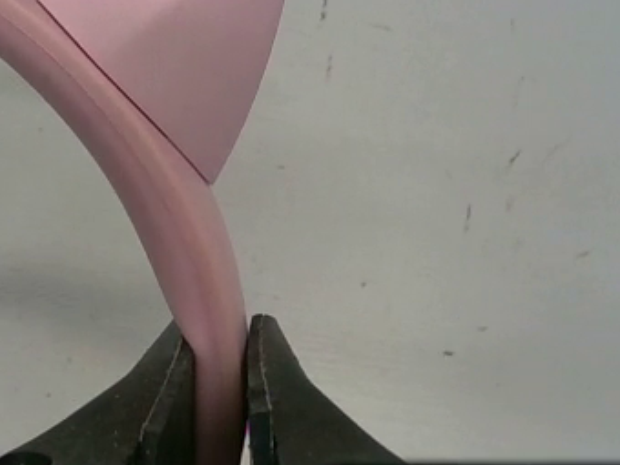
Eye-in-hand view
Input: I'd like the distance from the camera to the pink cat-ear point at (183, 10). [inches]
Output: Around 5 in.
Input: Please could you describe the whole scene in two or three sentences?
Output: A smooth, curved pink band rises from between two dark gripper fingers at the bottom of the view and bends toward the upper left. A flat, pointed pink piece sits beside the band near the top. Behind them is a pale greyish-white surface with small dark scuffs and specks.
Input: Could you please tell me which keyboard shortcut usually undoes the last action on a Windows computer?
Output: Ctrl + Z
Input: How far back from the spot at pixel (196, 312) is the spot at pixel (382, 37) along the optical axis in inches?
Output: Around 10 in.
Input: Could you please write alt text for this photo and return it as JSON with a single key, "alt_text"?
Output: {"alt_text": "Two dark gripper fingers holding a curved pink band with a pointed pink piece, above a scuffed pale surface."}
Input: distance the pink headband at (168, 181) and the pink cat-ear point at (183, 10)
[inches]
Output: Around 1 in.
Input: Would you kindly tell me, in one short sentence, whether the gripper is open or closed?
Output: The gripper is closed on the object between its fingers.
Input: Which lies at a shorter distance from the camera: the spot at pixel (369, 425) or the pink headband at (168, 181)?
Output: The pink headband at (168, 181).
